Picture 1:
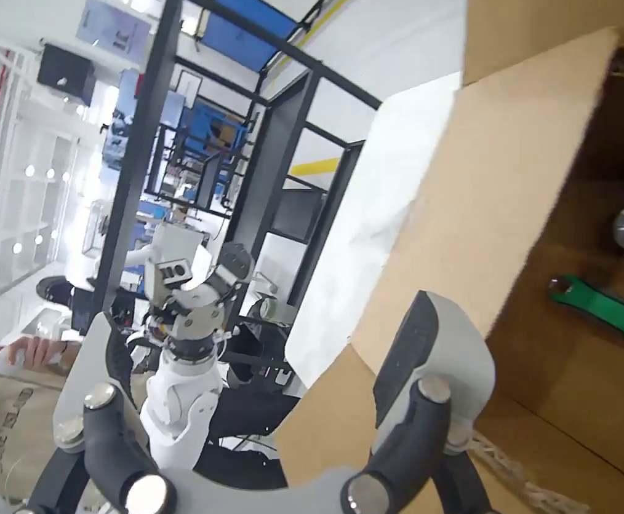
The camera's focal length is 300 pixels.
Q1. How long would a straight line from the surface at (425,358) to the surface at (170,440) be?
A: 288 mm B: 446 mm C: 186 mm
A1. B

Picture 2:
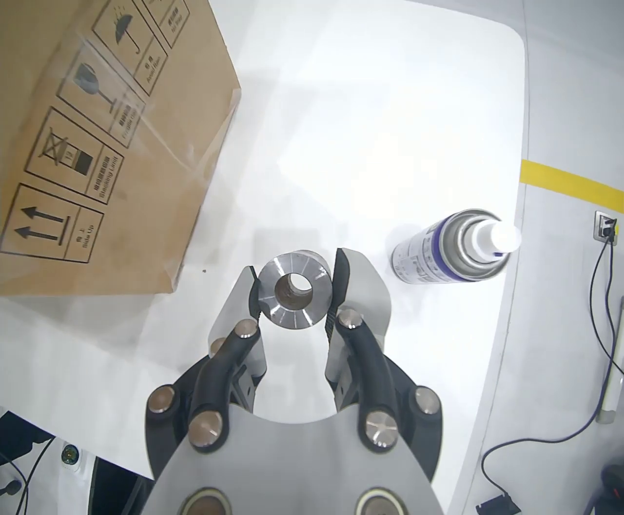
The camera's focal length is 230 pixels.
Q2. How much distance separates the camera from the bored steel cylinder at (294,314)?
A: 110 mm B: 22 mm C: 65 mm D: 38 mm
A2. A

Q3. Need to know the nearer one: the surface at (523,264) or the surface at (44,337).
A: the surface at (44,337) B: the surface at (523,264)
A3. A

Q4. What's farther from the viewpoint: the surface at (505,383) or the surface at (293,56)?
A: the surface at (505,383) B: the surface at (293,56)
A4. A

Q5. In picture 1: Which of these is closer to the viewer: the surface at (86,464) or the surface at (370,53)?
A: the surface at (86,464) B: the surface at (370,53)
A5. A

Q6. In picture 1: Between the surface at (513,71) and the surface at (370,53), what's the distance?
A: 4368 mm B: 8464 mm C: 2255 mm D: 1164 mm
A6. C

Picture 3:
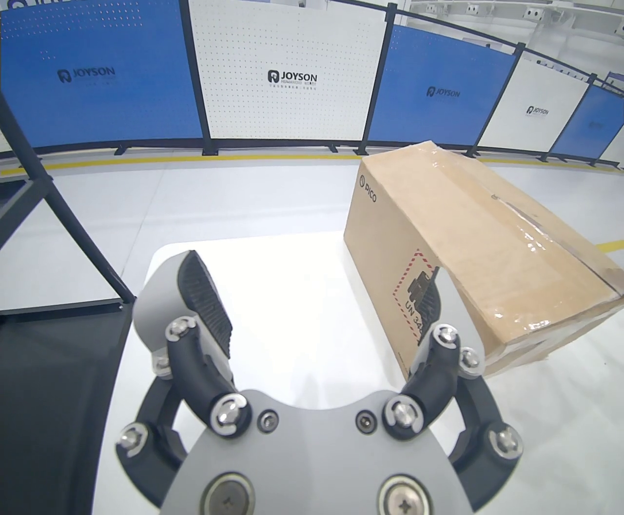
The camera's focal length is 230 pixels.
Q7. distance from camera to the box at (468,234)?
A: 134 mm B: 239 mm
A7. B

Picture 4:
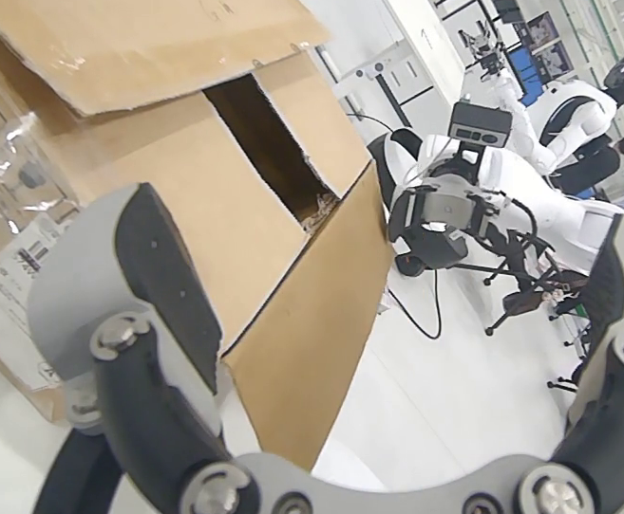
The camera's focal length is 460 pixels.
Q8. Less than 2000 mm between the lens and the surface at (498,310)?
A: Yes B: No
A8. B

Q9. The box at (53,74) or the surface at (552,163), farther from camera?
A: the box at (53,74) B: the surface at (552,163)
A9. B

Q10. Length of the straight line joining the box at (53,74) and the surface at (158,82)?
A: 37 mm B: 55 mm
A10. B

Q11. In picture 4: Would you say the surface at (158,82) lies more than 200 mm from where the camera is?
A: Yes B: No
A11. A

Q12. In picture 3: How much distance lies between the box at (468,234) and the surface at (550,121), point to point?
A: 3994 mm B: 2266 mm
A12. A

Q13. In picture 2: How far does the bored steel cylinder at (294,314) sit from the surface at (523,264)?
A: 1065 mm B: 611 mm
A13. A

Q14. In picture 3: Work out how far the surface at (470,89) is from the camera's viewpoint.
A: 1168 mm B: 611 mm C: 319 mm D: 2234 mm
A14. D

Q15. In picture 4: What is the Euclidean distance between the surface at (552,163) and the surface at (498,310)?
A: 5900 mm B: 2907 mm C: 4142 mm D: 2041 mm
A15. D

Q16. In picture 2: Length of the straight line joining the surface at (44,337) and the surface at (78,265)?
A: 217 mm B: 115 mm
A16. A

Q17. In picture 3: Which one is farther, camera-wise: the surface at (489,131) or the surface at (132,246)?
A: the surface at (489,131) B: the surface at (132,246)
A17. A

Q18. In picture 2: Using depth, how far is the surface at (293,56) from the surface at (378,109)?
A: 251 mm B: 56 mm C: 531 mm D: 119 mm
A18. D

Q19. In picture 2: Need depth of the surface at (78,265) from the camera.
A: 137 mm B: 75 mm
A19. A

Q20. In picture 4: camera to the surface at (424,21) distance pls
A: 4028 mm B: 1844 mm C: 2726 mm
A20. B

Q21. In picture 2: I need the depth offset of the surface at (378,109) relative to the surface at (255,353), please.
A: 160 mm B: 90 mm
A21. A

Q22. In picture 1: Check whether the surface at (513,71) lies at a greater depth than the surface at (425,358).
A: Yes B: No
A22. A

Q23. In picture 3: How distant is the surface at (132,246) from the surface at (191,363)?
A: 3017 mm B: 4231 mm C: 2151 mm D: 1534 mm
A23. D

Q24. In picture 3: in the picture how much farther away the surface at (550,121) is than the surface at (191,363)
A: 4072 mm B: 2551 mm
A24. B

